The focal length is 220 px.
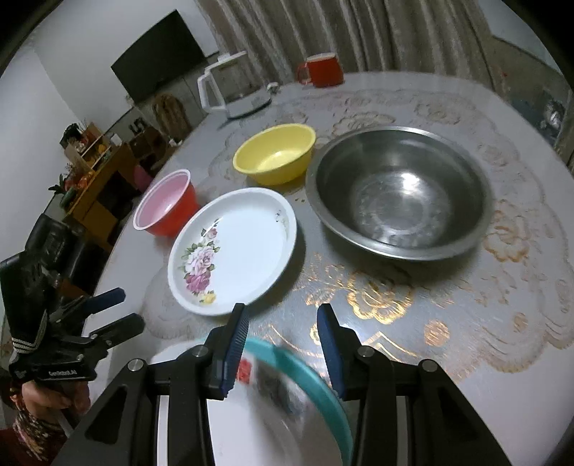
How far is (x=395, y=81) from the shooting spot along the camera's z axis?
15.40 inches

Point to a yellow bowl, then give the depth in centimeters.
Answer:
[276, 152], 31.4 centimeters

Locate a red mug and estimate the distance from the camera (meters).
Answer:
(323, 70), 0.414 meters

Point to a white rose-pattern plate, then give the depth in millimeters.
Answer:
[233,251], 239 millimeters

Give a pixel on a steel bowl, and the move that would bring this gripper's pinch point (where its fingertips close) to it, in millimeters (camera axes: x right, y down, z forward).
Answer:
(398, 191), offset (127, -102, 84)

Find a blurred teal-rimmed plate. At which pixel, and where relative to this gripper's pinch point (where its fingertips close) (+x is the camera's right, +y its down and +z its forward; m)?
[305, 380], offset (0.016, 0.056, 0.009)

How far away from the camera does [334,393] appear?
13.1cm

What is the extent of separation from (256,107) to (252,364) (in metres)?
0.551

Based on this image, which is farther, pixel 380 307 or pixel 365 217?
pixel 365 217

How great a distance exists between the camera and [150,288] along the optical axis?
10.35 inches

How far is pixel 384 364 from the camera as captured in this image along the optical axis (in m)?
0.067

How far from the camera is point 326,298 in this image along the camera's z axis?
0.596ft

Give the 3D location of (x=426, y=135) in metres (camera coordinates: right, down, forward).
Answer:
(0.155, -0.124, 0.176)

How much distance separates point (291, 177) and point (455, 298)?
226 mm

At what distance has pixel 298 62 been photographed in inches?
47.00

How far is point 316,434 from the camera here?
9.4 cm

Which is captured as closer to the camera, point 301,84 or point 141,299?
point 141,299

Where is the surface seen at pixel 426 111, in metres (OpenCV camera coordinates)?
(0.267, -0.258, 0.283)

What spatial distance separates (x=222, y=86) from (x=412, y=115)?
437mm

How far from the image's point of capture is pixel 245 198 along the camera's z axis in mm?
256

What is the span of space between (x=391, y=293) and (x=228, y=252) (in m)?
0.171

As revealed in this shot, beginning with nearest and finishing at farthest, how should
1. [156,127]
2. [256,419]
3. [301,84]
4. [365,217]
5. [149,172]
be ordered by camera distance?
[256,419]
[365,217]
[301,84]
[156,127]
[149,172]

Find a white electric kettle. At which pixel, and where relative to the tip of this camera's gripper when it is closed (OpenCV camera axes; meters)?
(233, 88), offset (-0.124, -0.450, 0.311)
